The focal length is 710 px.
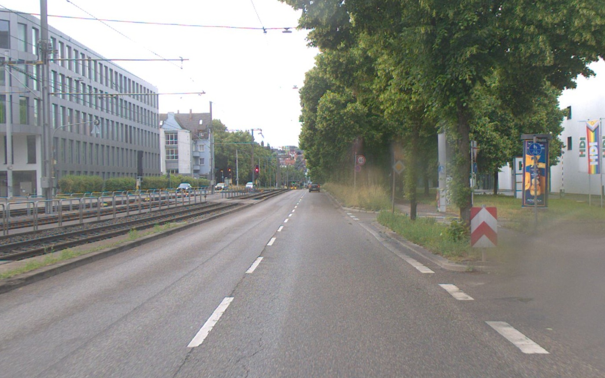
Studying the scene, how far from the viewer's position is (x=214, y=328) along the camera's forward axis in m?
7.56

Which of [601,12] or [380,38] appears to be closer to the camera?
[601,12]

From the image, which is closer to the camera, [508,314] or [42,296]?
[508,314]

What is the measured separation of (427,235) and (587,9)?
688 centimetres

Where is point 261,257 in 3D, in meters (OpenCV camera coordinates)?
(-0.85, 1.37, 14.94)

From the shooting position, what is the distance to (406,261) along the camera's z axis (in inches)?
558

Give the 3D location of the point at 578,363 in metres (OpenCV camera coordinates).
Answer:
(2.40, 1.44, 6.09)

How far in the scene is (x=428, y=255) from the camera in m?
15.5

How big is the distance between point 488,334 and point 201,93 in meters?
30.3

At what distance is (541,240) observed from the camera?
781 inches

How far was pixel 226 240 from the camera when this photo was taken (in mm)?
18989

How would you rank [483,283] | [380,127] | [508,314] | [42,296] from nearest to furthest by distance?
[508,314] < [42,296] < [483,283] < [380,127]

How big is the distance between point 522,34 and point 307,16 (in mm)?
4809

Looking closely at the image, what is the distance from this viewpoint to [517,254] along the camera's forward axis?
1387 cm

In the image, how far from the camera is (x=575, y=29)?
577 inches

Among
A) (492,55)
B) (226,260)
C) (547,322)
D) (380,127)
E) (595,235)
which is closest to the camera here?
(547,322)

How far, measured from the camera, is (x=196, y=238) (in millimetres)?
19752

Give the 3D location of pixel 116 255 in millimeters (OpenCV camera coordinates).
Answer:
(-3938, 1348, 15254)

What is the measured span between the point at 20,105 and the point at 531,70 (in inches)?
2586

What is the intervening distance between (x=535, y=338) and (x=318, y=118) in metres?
43.6

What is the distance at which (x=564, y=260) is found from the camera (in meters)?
14.7

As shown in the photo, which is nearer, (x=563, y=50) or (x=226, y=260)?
(x=226, y=260)

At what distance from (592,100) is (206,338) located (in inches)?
2959
